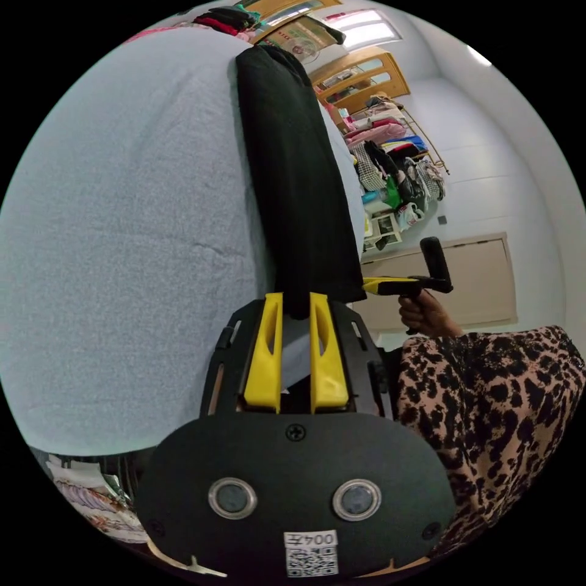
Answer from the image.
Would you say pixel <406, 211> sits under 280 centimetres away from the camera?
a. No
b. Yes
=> b
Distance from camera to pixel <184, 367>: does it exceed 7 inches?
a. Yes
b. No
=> b
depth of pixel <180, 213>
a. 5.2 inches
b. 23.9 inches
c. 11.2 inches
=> a
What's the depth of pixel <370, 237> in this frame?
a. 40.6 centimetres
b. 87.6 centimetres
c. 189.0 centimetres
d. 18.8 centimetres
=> c
